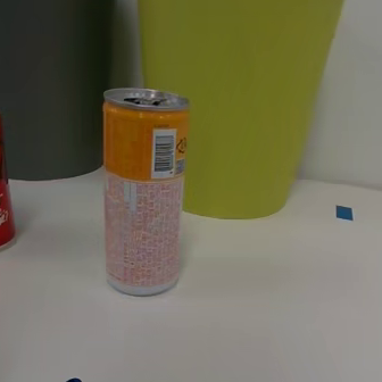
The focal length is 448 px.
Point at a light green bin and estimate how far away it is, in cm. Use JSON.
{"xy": [234, 76], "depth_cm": 37.9}
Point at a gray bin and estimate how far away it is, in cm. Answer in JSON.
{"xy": [41, 54], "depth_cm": 41.0}
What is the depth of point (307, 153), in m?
0.599
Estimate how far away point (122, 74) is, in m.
0.543
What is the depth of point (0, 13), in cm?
37.8
